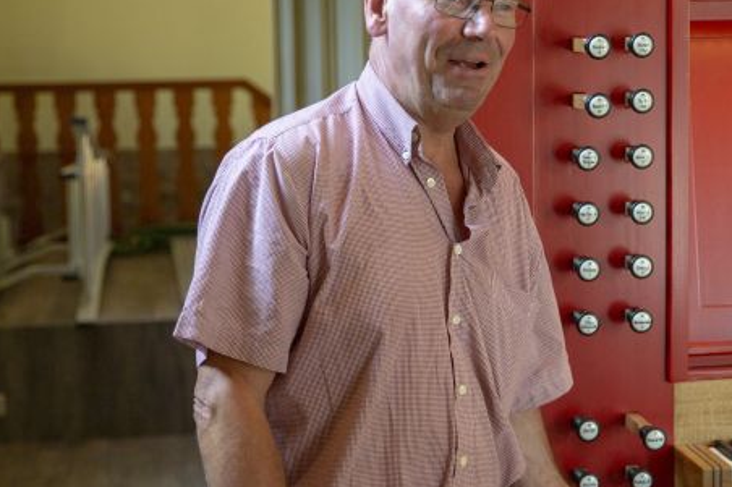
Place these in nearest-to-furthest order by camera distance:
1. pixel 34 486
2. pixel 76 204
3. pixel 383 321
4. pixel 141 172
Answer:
pixel 383 321, pixel 34 486, pixel 76 204, pixel 141 172

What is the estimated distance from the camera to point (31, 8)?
1013 cm

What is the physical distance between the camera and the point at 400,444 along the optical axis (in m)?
1.85

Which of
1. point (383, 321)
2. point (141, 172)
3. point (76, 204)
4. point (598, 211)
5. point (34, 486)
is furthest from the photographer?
point (141, 172)

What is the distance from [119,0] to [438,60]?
342 inches

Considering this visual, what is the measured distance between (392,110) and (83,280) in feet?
16.3

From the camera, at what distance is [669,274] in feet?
8.38

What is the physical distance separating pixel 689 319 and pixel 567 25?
590 millimetres

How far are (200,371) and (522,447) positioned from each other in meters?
0.59

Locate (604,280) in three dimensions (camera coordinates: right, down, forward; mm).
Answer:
(432, 67, 2556)

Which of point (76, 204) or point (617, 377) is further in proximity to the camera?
point (76, 204)

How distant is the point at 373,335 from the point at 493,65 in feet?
1.25

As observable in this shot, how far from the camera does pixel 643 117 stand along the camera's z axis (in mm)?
2532

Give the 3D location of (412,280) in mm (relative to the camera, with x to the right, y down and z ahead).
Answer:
(60, 49, 1860)

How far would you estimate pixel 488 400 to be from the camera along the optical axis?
6.48 feet

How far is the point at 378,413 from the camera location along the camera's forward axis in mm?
1830

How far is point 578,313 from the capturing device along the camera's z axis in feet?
8.36

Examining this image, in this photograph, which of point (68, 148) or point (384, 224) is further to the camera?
point (68, 148)

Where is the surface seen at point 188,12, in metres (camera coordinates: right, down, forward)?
(-1.25, -1.64, 10.28)

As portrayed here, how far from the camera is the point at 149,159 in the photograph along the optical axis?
9.52 m

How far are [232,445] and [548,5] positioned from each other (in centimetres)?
110

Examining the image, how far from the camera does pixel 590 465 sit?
8.56 ft

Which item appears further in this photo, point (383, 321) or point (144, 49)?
point (144, 49)
